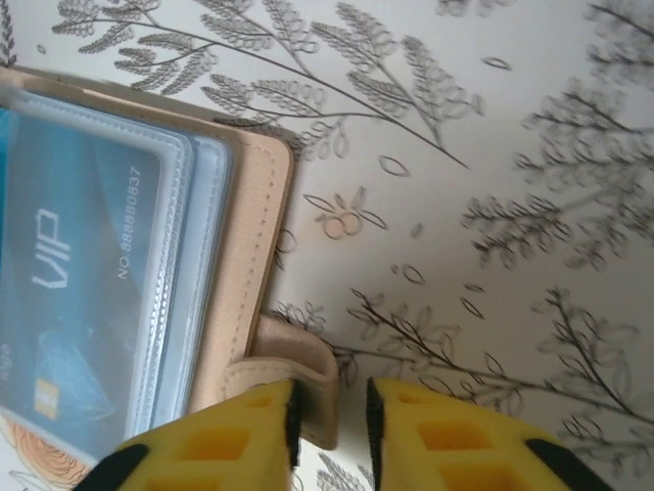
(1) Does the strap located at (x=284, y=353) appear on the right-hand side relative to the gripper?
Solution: no
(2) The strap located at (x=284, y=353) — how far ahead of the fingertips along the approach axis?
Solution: 0.008 m
